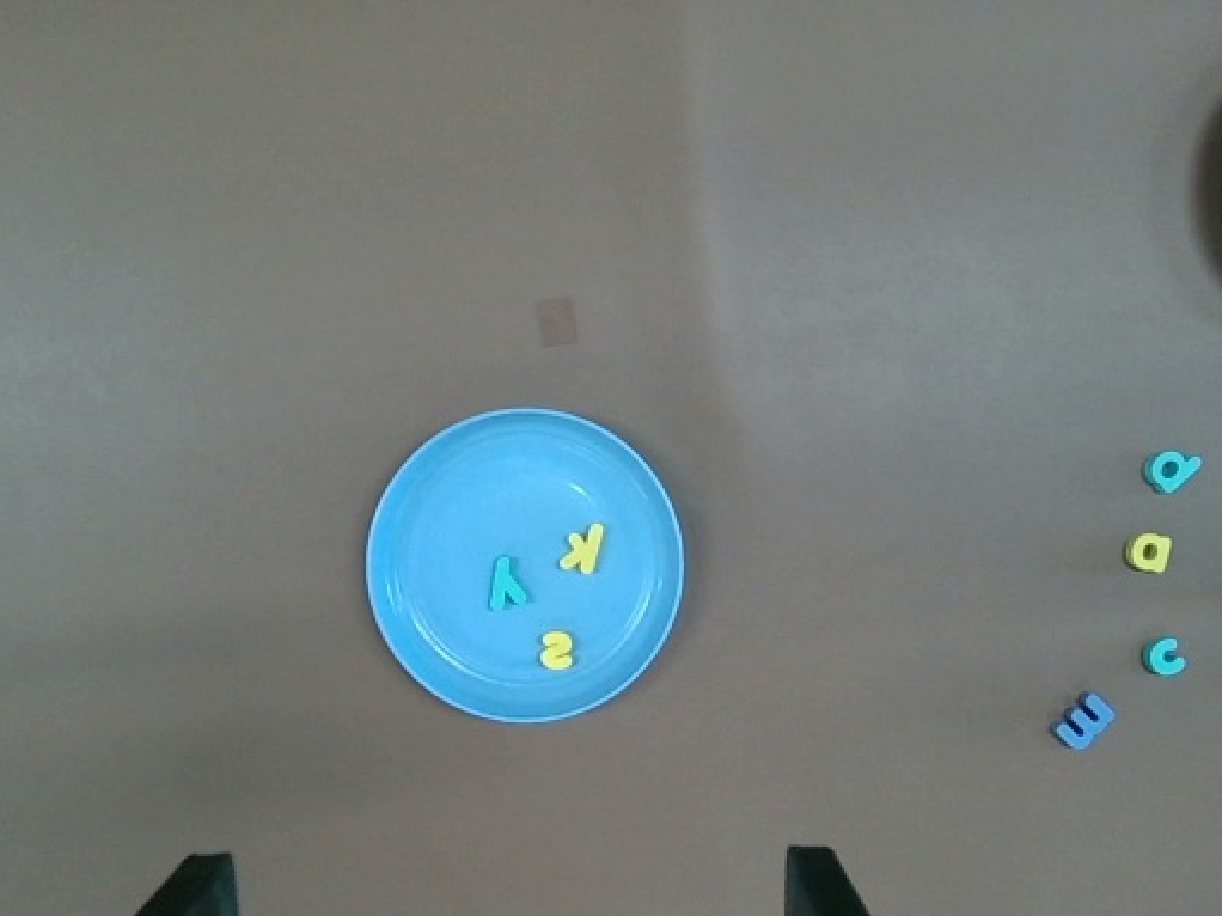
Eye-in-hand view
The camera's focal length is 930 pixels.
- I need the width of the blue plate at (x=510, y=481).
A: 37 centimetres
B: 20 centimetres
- B
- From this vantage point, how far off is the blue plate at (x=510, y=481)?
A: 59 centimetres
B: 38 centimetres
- A
